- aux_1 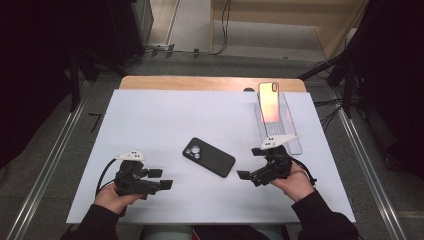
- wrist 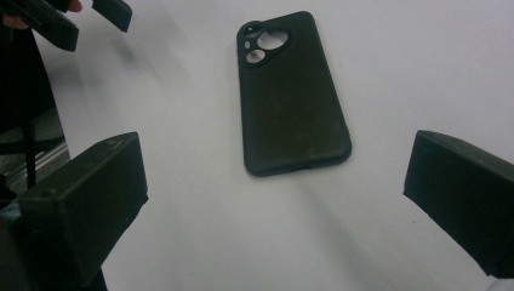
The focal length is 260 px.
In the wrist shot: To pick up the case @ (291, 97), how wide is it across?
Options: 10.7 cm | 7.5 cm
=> 7.5 cm
